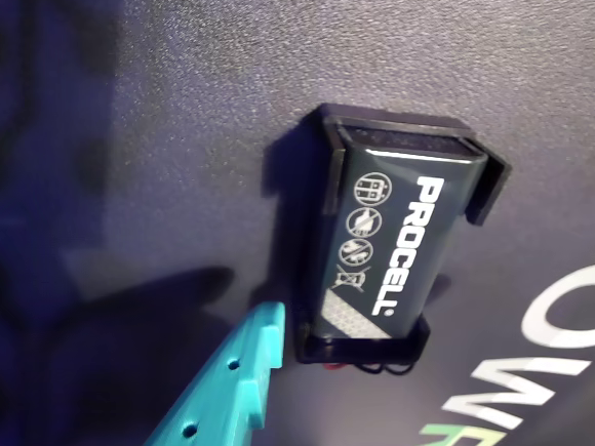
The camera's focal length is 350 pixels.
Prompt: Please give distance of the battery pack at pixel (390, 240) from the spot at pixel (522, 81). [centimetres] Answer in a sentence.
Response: I get 5.8 cm.

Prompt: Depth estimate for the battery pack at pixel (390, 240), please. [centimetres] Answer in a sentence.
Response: Its depth is about 9.6 cm.

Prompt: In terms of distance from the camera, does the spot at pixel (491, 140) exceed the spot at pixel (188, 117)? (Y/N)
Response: Y

